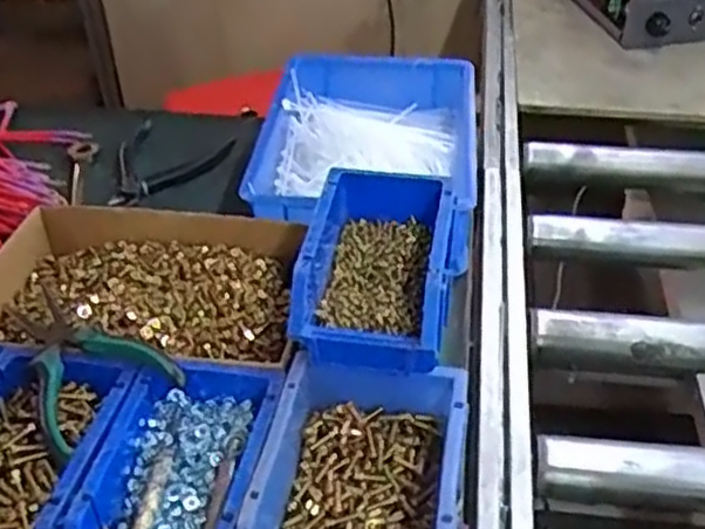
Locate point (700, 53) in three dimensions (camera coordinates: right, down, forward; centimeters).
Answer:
(47.9, -29.1, 111.3)

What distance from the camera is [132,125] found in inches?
37.50

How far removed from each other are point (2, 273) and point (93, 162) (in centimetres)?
23.6

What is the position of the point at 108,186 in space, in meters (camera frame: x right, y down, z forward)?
(-0.258, -0.082, 0.871)

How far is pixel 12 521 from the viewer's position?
0.51m

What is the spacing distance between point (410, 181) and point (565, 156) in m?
0.37

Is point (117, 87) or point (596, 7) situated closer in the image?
point (596, 7)

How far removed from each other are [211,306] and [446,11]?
116.6 cm

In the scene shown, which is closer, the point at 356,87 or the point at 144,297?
the point at 144,297

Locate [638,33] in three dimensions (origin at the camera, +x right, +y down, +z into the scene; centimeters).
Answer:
(39.7, -32.1, 112.4)

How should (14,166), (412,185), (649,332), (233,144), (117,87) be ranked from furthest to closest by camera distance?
(117,87), (233,144), (14,166), (649,332), (412,185)

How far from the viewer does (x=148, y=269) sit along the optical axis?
0.70 meters

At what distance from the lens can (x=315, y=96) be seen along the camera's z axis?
2.964ft

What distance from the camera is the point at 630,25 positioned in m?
1.12

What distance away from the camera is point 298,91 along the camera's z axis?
876mm

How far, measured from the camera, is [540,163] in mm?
961

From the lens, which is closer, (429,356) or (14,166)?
(429,356)

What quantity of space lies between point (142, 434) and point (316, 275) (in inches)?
6.41

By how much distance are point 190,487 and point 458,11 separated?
1334 millimetres

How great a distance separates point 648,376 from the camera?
1.07 m

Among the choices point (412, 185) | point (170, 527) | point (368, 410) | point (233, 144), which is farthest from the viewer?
point (233, 144)

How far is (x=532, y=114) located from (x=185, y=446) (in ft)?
2.16

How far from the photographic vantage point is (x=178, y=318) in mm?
653
